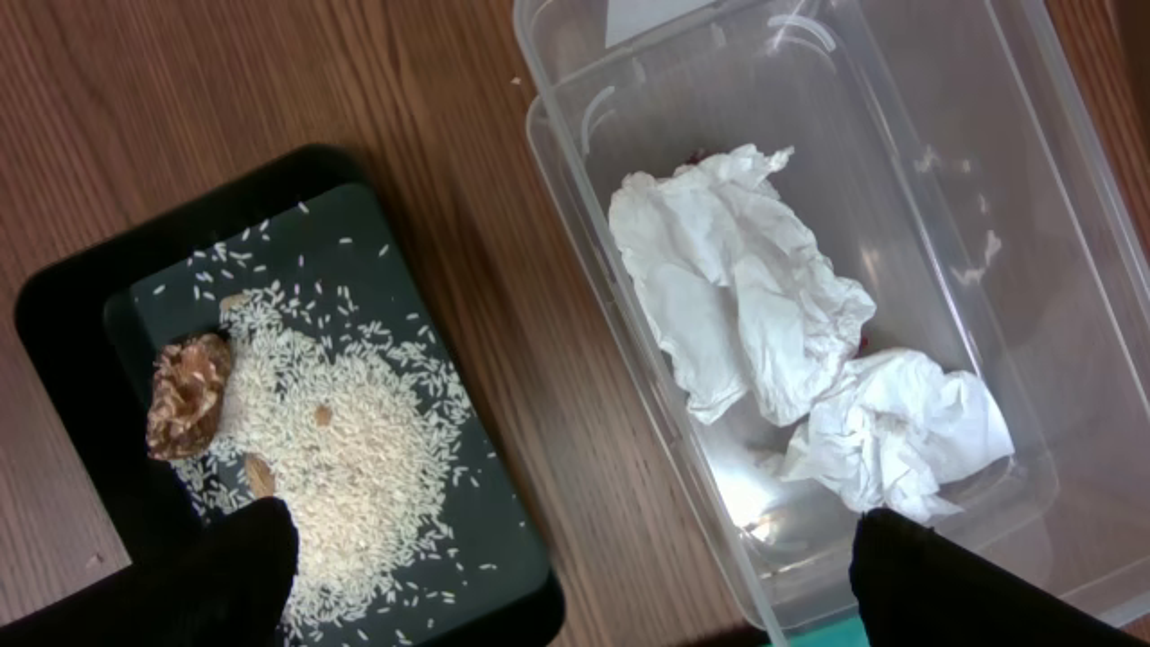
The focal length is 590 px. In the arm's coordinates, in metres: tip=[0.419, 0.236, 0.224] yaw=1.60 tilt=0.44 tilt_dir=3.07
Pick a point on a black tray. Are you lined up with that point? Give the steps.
Black tray: at (97, 324)
Where the gripper would land: (557, 377)
Offset right in the picture: about -0.249 m
Offset up in the picture: about 0.027 m
Picture right, in the arm's axes = (cos(yaw), sin(yaw)) = (cos(1.60), sin(1.60)) = (-0.029, 1.000)
Picture up, in the arm's axes = (-sin(yaw), cos(yaw)) = (-1.000, -0.029)
Move = offset right * picture right + offset up * picture up = -0.249 * (-0.029, 1.000) + 0.027 * (-1.000, -0.029) = (-0.020, -0.250) m
New position = tip + move = (0.419, 0.236) + (-0.020, -0.250) = (0.399, -0.014) m
Length of the move = sqrt((-0.020)^2 + (-0.250)^2) = 0.251 m
Lined up (within 0.02 m)? 0.251 >= 0.02, so no
